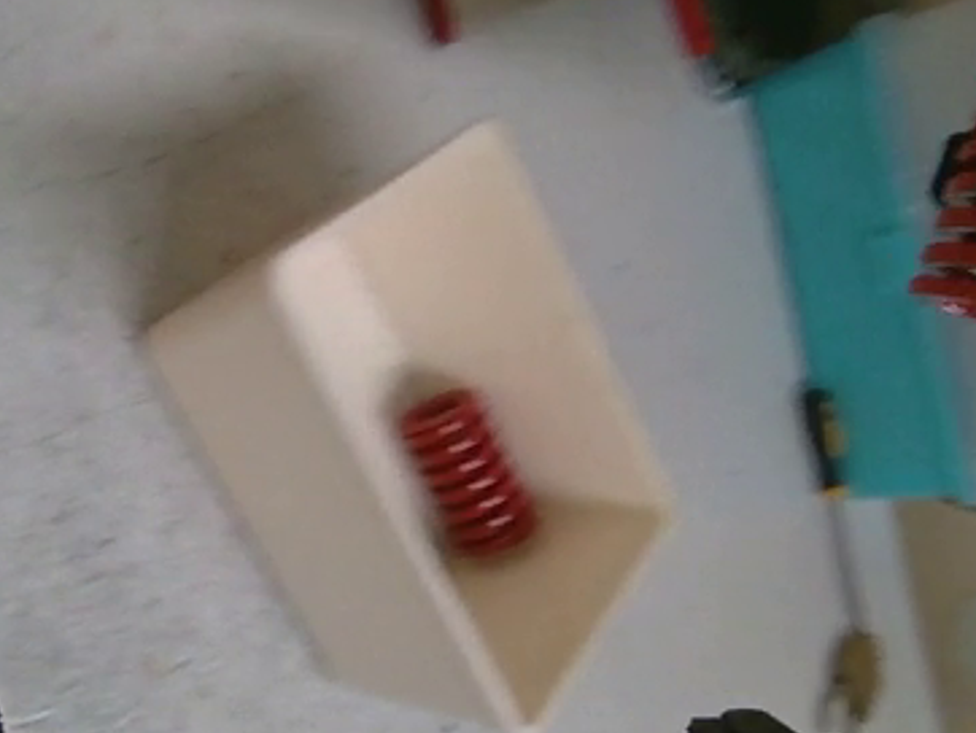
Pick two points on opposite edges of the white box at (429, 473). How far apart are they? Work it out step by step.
True size ≈ 12.2 cm
Edges: (272, 565), (610, 370)
Apparent size = √((610 − 272)² + (565 − 370)²) = 390 px
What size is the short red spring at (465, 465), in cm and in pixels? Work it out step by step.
True size ≈ 5.7 cm
Edges: (436, 398), (504, 551)
Apparent size = √((504 − 436)² + (551 − 398)²) = 167 px
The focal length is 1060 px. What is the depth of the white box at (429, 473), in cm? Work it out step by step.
Depth = focal length × true size ÷ apparent size = 1060 × 12.2 ÷ 390 = 33.2 cm
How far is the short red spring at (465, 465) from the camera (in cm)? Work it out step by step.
Depth = focal length × true size ÷ apparent size = 1060 × 5.7 ÷ 167 = 36.2 cm
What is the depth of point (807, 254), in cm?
59.3
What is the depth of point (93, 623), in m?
0.28
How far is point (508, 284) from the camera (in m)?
0.33
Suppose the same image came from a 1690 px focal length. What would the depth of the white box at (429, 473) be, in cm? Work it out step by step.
Depth = focal length × true size ÷ apparent size = 1690 × 12.2 ÷ 390 = 52.9 cm
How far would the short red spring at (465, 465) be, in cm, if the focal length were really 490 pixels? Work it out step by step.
Depth = focal length × true size ÷ apparent size = 490 × 5.7 ÷ 167 = 16.7 cm
